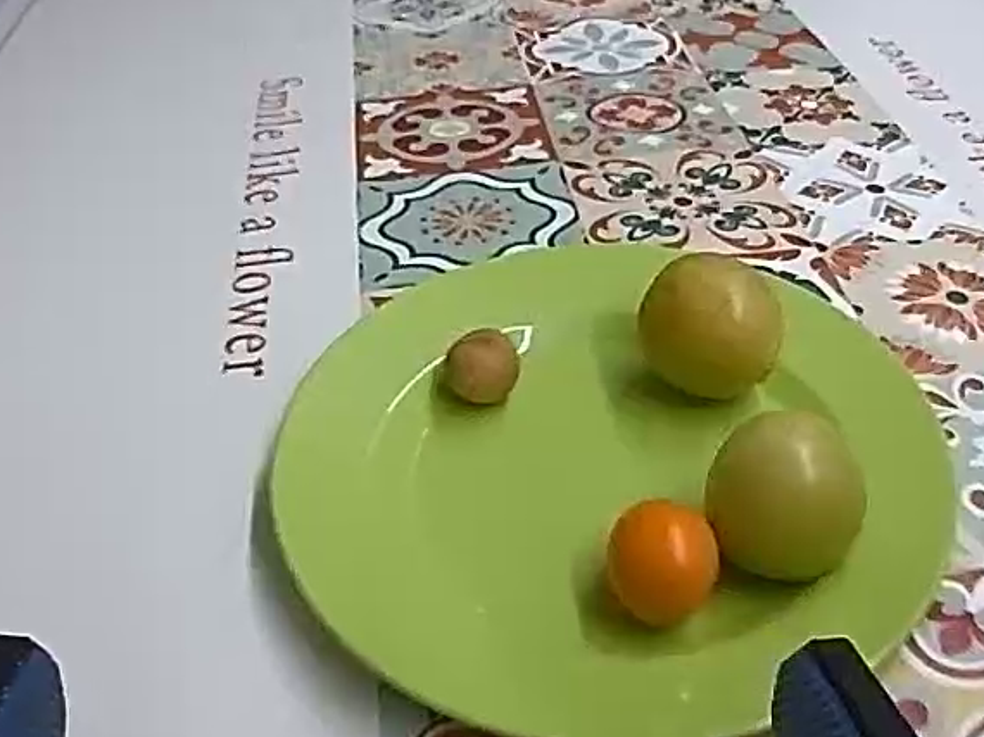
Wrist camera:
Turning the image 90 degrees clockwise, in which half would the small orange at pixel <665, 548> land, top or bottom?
bottom
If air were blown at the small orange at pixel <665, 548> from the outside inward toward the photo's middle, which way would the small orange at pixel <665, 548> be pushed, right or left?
left
